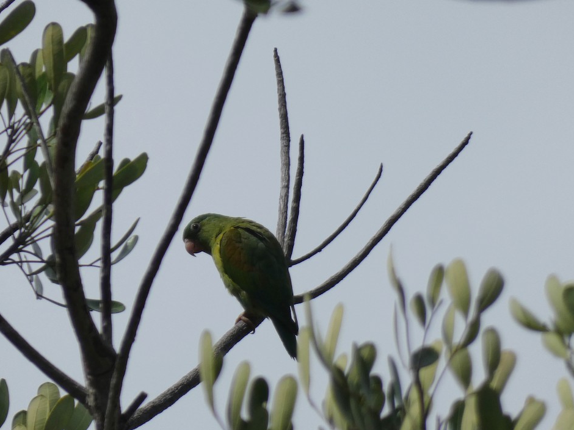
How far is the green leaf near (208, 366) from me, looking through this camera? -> 97.5 cm
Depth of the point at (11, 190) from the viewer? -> 162.7 cm
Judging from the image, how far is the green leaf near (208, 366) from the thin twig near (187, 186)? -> 22.6 cm
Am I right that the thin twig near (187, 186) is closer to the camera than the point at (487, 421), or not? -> No
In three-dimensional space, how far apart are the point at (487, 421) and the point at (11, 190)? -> 95.6 cm
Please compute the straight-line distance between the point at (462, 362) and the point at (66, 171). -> 47.3 cm
